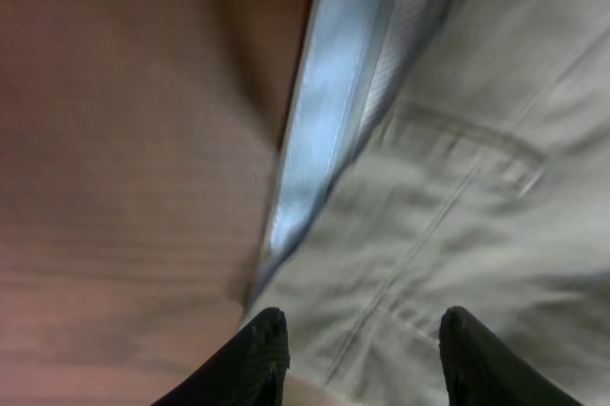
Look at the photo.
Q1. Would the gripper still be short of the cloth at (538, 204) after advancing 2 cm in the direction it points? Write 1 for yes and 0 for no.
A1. 1

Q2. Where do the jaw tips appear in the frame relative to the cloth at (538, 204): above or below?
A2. below

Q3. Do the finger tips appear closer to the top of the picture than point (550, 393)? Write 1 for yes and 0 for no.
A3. 1

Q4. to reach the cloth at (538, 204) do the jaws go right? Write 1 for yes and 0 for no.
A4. 1

